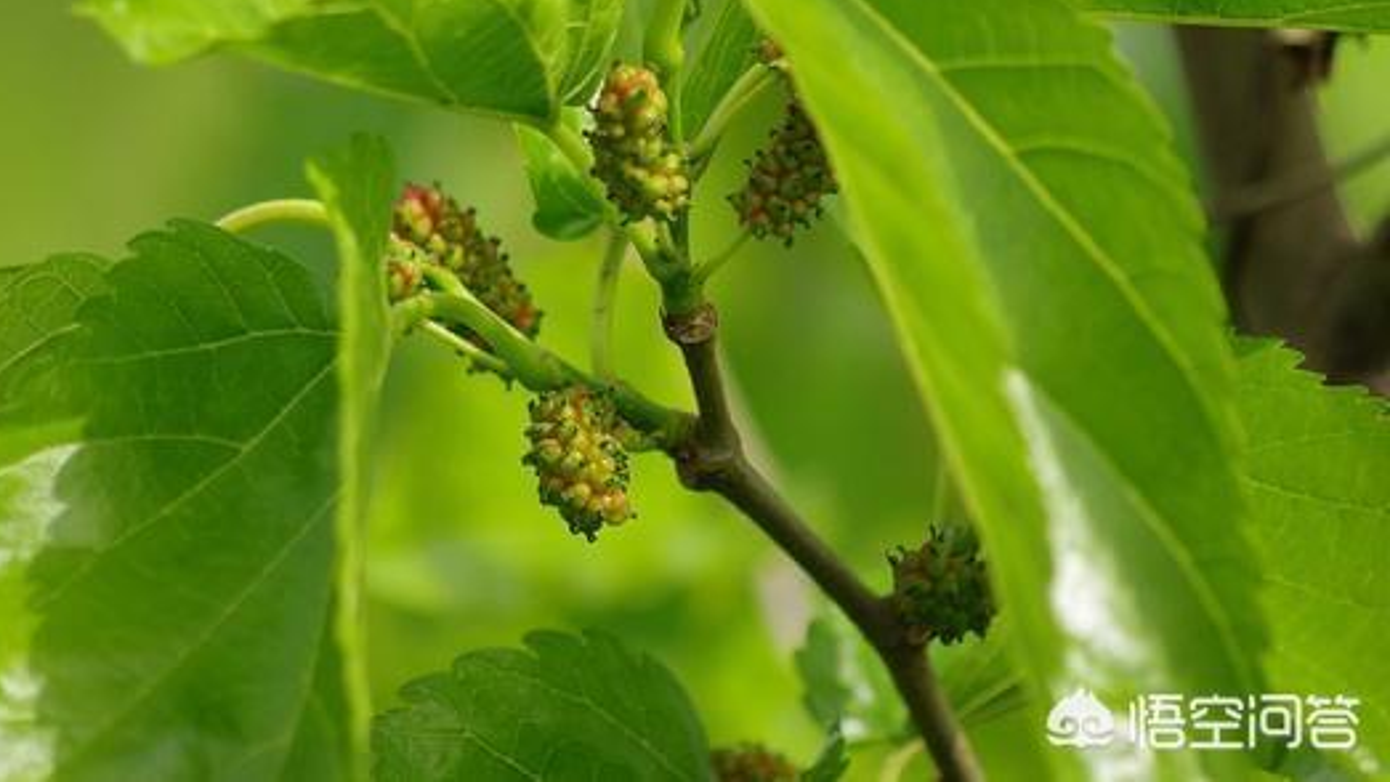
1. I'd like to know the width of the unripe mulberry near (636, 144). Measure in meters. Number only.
0.008
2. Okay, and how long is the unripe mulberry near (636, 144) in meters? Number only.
0.017
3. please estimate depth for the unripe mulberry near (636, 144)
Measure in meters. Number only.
0.408
